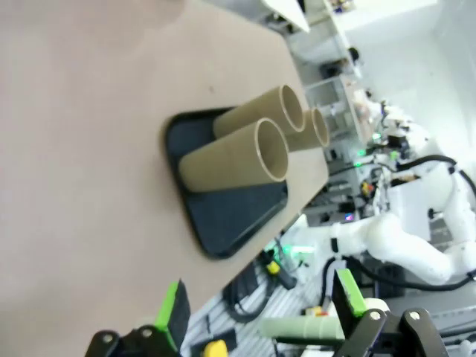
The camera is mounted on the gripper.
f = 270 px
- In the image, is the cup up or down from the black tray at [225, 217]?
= up
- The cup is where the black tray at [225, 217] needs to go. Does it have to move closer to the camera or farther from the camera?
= closer
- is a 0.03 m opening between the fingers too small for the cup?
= Yes.
